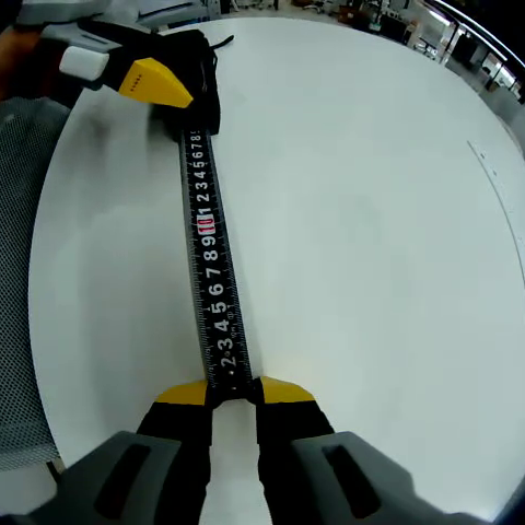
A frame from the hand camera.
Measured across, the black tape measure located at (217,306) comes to 2.3 centimeters.
